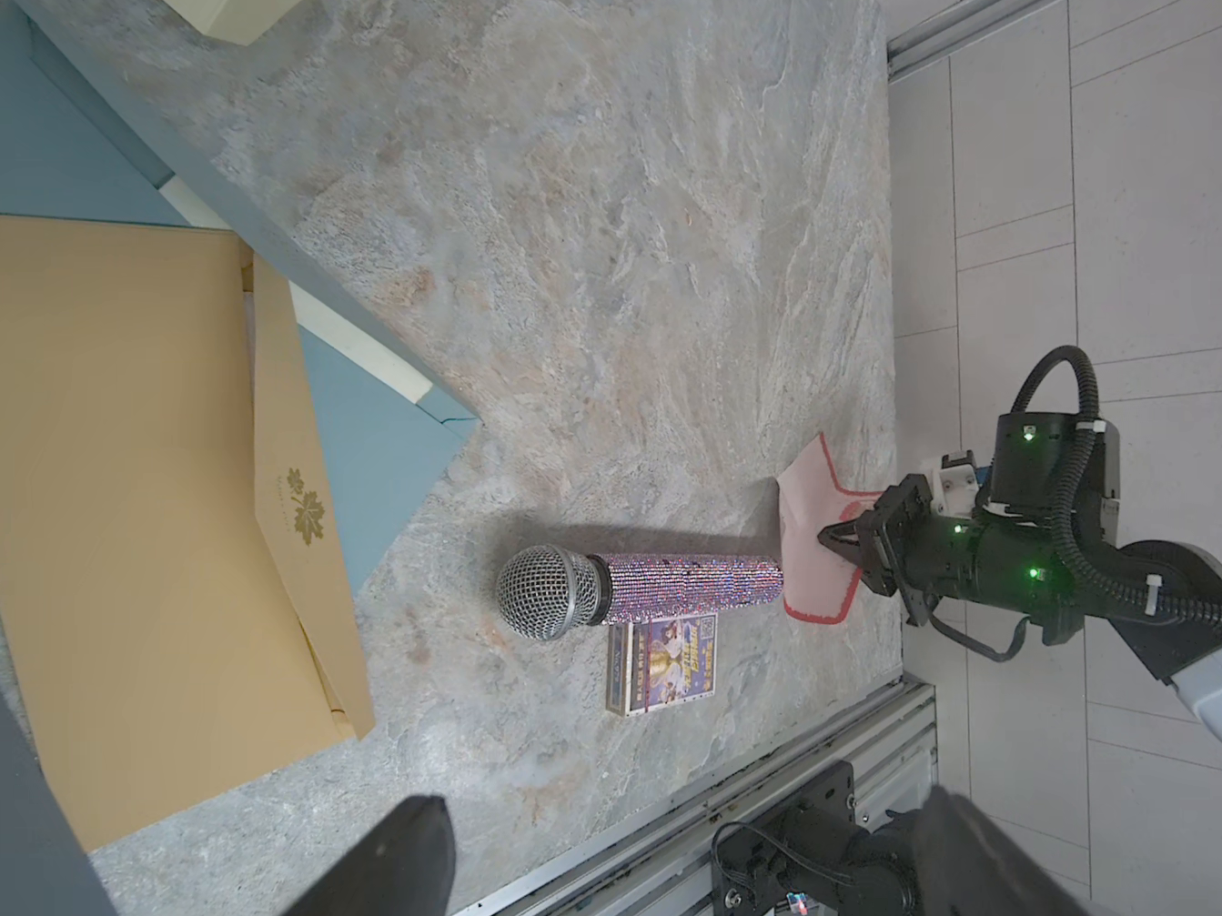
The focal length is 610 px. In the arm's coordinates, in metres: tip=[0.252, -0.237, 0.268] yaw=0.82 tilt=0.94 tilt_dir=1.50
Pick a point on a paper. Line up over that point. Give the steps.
Paper: at (85, 323)
Spot straight below the gripper: (268, 621)
Offset right in the image ~ -0.062 m
Offset up in the image ~ 0.112 m
Image right, in the arm's axes = (cos(yaw), sin(yaw)) = (cos(0.82), sin(0.82)) = (0.682, 0.731)
Image up, in the arm's axes = (-sin(yaw), cos(yaw)) = (-0.731, 0.682)
Move = offset right * image right + offset up * image up = -0.062 * (0.682, 0.731) + 0.112 * (-0.731, 0.682) = (-0.124, 0.031) m
New position = tip + move = (0.252, -0.237) + (-0.124, 0.031) = (0.128, -0.206) m
Distance to move = sqrt((-0.124)**2 + 0.031**2) = 0.128 m
Lined up before moving (within 0.02 m)? 0.128 >= 0.02, so no
